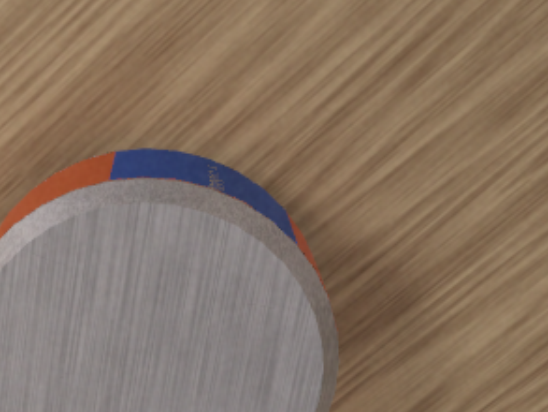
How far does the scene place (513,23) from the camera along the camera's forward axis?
24.2 centimetres

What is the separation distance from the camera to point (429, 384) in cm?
26.7

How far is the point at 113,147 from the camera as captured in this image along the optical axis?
0.241m

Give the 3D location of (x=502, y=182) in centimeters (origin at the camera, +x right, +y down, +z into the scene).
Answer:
(5.5, -0.6, 25.3)

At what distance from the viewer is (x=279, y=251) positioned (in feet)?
0.710

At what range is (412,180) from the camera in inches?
9.86

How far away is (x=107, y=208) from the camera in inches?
8.24

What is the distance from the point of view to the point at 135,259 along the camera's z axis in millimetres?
213

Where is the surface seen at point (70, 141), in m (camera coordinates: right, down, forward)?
(-0.048, -0.015, 0.240)

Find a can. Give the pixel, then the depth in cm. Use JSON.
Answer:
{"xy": [146, 341], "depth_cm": 21.9}

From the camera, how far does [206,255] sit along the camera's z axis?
0.214 meters
